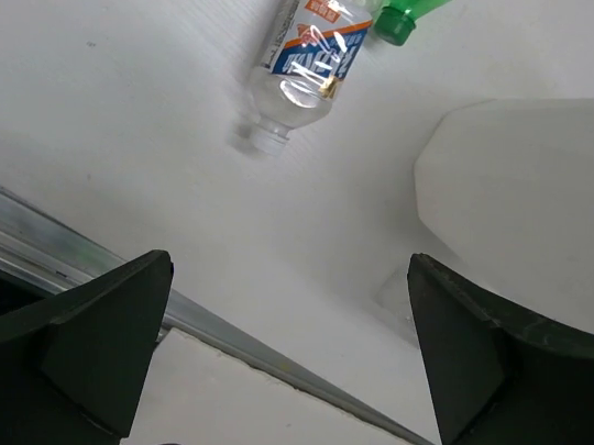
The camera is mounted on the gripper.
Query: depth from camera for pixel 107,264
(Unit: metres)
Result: 0.392
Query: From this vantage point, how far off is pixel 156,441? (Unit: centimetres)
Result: 46.7
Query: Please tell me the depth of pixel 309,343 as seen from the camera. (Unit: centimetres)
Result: 48.7
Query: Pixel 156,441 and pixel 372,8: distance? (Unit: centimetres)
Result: 47.1
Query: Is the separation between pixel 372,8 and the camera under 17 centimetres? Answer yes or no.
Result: No
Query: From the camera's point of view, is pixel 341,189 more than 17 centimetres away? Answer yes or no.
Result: Yes
